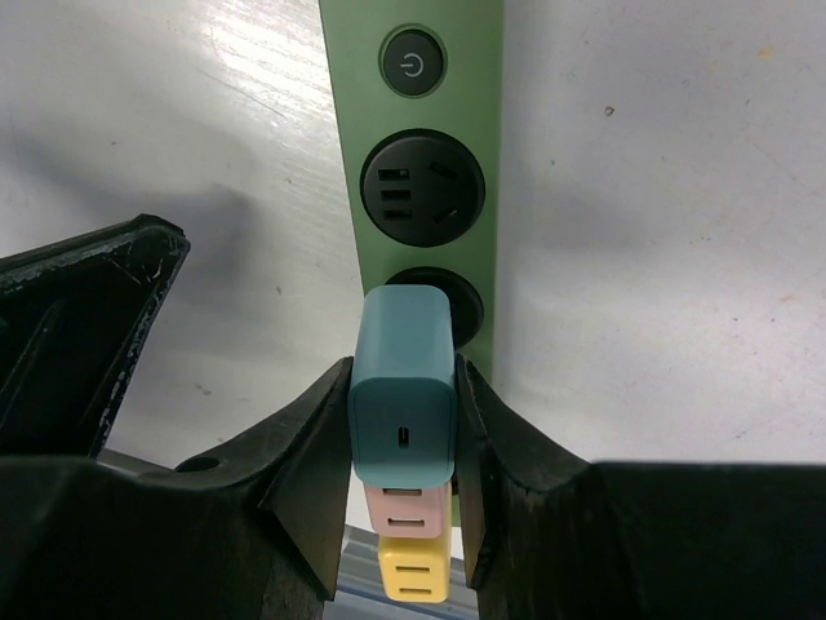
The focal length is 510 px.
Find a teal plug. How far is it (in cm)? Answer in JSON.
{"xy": [394, 322], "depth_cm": 13.9}
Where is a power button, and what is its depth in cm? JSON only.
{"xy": [414, 58], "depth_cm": 12.5}
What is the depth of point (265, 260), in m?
0.206
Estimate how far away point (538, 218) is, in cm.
18.2
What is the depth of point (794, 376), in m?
0.212
